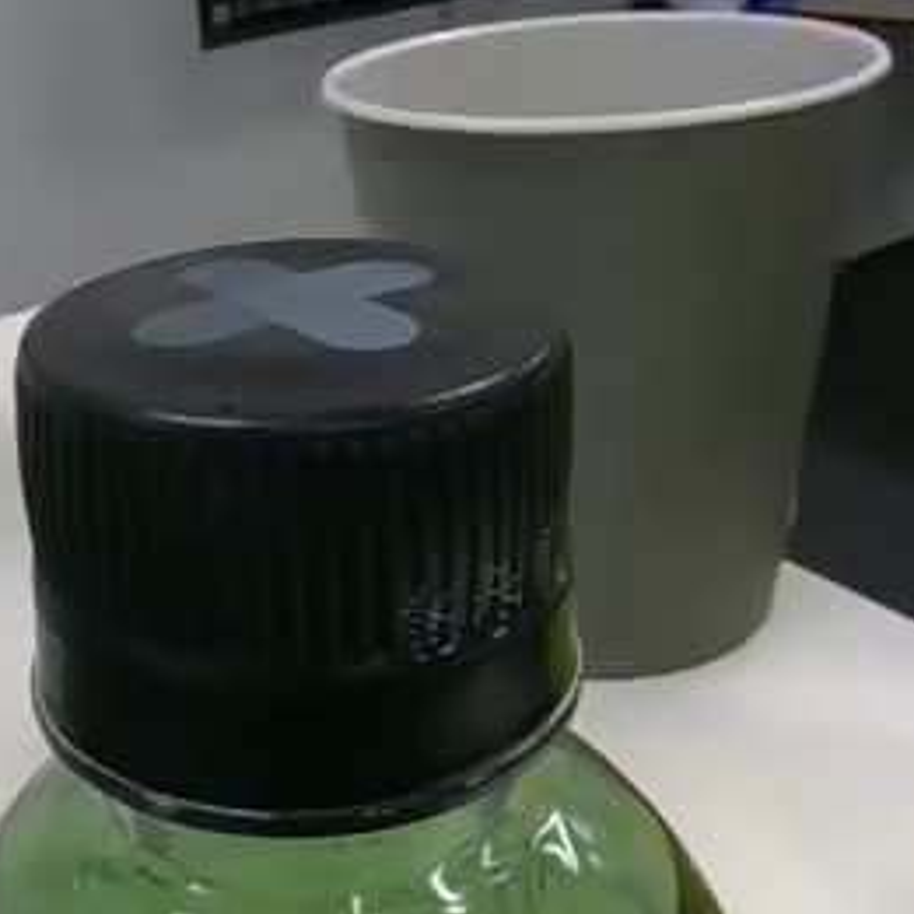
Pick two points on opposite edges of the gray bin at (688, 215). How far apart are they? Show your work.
Actual size ≈ 28.7 cm
Edge pixels: (607, 15), (607, 674)
Size in the image = 674 - 15 = 659 px
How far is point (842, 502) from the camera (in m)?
2.16
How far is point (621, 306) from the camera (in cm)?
46.6
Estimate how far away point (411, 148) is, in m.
0.46
